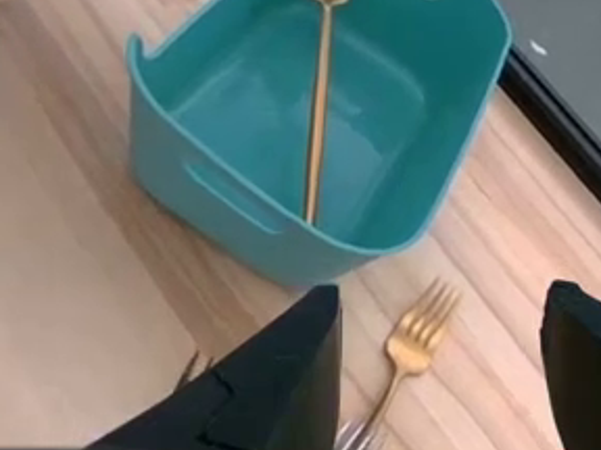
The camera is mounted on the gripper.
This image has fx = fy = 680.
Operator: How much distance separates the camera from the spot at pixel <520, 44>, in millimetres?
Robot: 1894 mm
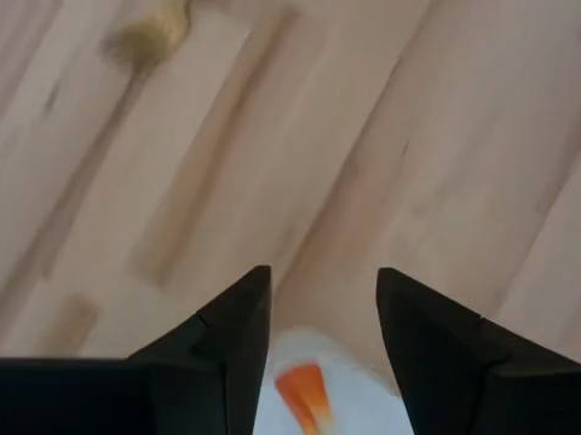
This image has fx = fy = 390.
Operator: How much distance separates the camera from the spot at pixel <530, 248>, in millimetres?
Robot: 259 mm
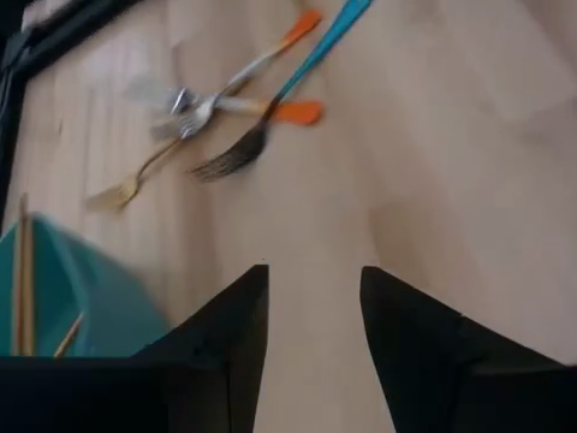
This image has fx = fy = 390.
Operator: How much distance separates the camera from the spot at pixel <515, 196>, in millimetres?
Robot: 209 mm
